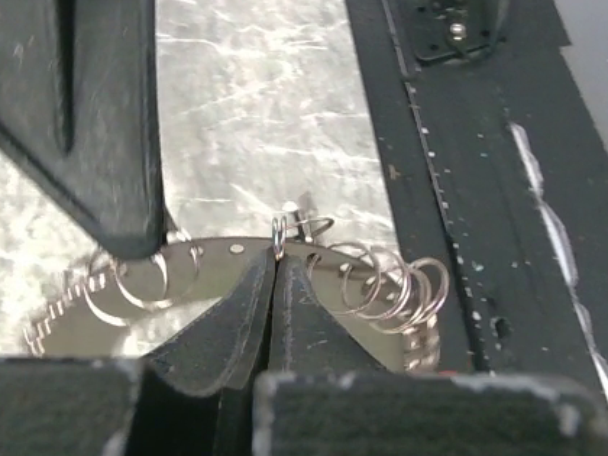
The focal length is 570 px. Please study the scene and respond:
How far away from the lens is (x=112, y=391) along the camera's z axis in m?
0.03

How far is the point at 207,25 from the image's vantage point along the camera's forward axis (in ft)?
1.70

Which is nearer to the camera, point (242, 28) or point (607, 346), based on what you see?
point (607, 346)

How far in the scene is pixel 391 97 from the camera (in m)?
0.44

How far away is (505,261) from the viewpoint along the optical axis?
37.5 centimetres

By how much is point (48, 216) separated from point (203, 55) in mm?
196

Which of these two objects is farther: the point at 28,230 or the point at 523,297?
the point at 28,230

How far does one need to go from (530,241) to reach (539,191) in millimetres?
36

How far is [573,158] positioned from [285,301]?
0.34 m

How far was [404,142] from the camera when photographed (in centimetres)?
42.8

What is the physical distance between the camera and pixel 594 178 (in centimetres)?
37.7

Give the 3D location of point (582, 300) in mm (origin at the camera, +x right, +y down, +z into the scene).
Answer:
(173, 45, 353)

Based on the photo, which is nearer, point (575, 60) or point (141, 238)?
point (141, 238)

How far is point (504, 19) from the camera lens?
1.404ft

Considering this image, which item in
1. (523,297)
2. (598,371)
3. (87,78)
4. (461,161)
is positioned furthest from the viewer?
(461,161)

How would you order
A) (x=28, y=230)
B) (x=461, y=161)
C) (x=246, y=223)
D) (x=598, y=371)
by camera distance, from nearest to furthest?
(x=598, y=371) < (x=461, y=161) < (x=246, y=223) < (x=28, y=230)

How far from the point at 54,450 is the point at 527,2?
0.49 metres

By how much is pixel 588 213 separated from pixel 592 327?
7.5 centimetres

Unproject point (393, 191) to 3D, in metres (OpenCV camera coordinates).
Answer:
(0.065, -0.027, 0.416)

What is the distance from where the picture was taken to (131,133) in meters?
0.15

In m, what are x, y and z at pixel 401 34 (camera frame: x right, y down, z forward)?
(0.080, -0.160, 0.458)

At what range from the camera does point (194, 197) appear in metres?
0.46

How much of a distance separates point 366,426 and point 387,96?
43.4 cm
